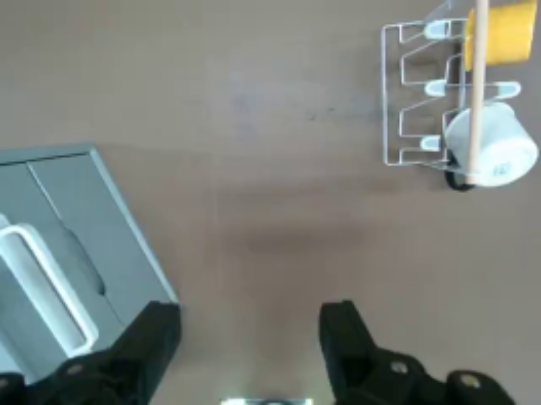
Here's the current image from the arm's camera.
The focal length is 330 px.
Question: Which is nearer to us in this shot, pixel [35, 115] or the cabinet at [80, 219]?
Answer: Closer: the cabinet at [80, 219]

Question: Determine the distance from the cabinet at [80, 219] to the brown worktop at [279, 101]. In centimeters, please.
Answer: Close to 36.8 cm.

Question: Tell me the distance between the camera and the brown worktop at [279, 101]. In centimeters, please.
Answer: The camera is 56.6 cm from the brown worktop at [279, 101].

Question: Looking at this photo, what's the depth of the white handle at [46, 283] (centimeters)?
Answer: 38.0 cm, roughly.

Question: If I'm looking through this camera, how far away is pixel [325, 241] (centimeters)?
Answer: It's 62.3 cm away.

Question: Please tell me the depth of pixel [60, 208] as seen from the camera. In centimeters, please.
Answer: Roughly 45.1 cm from the viewpoint.

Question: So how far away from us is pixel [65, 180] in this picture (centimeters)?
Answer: Its depth is about 48.3 cm.

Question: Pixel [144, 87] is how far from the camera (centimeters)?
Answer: It's roughly 56.7 cm from the lens.

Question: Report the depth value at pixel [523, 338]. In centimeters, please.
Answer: It's 66.0 cm away.

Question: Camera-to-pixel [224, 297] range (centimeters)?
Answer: 65.6 cm, roughly.

